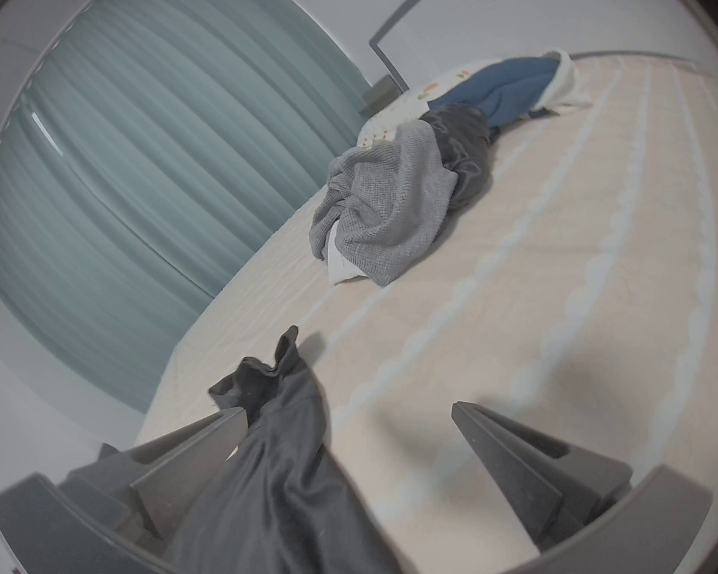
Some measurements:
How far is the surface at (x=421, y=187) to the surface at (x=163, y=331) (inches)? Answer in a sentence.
The surface at (x=421, y=187) and the surface at (x=163, y=331) sit about 73.4 inches from each other.
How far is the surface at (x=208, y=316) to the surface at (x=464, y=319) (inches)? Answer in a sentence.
The surface at (x=208, y=316) and the surface at (x=464, y=319) sit about 39.3 inches from each other.
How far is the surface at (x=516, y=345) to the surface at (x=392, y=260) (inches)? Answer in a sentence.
The surface at (x=516, y=345) and the surface at (x=392, y=260) sit about 5.1 inches from each other.
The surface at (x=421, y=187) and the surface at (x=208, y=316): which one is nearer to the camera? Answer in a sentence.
In the comparison between the surface at (x=421, y=187) and the surface at (x=208, y=316), the closer to the camera is the surface at (x=421, y=187).
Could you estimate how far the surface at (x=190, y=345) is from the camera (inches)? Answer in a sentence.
The depth of the surface at (x=190, y=345) is 29.3 inches.
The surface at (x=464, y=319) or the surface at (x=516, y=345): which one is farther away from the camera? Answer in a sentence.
Of the surface at (x=464, y=319) and the surface at (x=516, y=345), the more distant from the viewpoint is the surface at (x=464, y=319).
